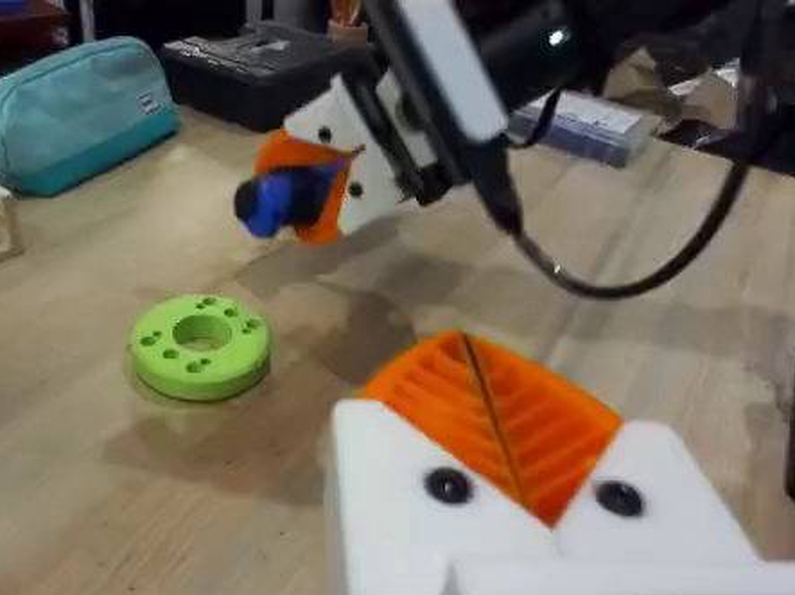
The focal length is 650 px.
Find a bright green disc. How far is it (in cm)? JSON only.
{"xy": [198, 337], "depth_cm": 43.9}
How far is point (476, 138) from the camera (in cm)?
27.9
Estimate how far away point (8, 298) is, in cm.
45.9
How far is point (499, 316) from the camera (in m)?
0.503
